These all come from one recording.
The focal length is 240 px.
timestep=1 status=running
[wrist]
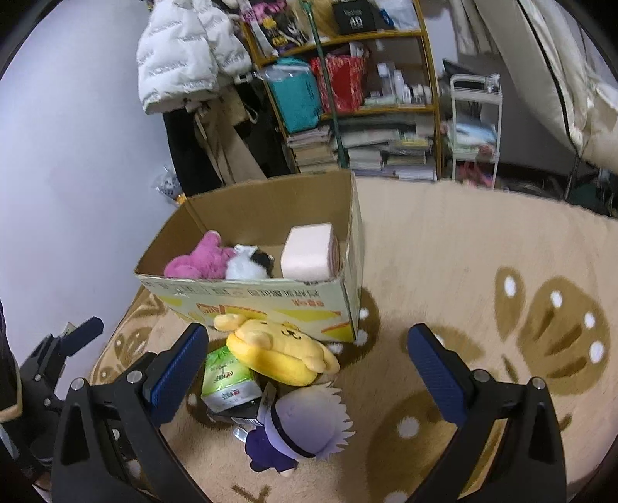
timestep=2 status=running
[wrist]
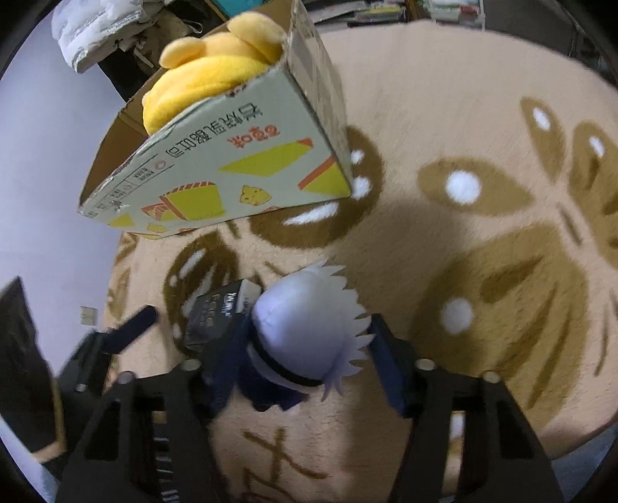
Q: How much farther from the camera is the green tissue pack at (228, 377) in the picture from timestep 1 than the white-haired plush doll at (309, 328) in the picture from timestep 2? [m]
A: 0.078 meters
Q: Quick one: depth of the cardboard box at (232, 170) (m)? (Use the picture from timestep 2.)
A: 0.127 meters
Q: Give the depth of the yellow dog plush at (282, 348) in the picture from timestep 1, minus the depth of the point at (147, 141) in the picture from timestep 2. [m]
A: 0.099 meters
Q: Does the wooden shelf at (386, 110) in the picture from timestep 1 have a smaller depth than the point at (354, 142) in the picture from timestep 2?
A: no
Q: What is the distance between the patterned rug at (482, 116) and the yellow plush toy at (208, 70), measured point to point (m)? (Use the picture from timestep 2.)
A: 0.199 meters
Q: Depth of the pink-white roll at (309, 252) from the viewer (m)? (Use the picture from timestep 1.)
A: 0.246 meters
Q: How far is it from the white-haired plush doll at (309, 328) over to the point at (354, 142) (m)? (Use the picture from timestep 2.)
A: 0.145 meters
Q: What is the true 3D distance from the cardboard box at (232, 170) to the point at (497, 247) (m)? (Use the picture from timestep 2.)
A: 0.168 meters
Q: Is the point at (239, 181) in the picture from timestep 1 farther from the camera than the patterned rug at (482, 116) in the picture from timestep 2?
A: yes
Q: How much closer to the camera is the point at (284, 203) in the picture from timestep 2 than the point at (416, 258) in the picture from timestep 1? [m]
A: 0.108 meters
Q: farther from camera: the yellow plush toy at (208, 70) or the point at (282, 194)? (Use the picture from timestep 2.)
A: the point at (282, 194)
